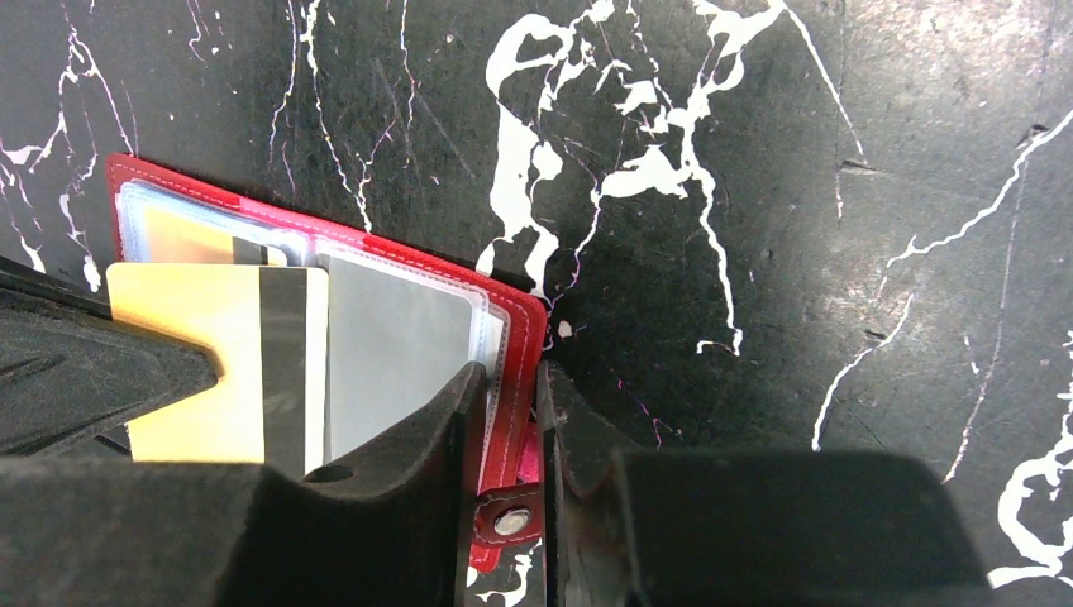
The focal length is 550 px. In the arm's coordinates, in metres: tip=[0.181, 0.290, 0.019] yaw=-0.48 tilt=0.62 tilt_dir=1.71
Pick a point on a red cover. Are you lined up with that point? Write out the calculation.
Red cover: pixel (128, 170)
Spot straight below the gripper: (508, 374)
Gap right in the image ≈ -0.135 m
Gap up in the image ≈ 0.048 m
Image right, in the arm's axes = (cos(yaw), sin(yaw)) = (cos(-0.48), sin(-0.48)) = (0.887, -0.462)
Image up, in the arm's axes = (-sin(yaw), cos(yaw)) = (0.462, 0.887)
Move = gap right × image right + gap up × image up = -0.135 × (0.887, -0.462) + 0.048 × (0.462, 0.887) = (-0.098, 0.105) m
Target = tip + move = (0.181, 0.290) + (-0.098, 0.105) = (0.083, 0.395) m
Distance to move = √((-0.098)² + 0.105²) = 0.144 m
Lined up (within 0.02 m)? 0.144 ≥ 0.02, so no
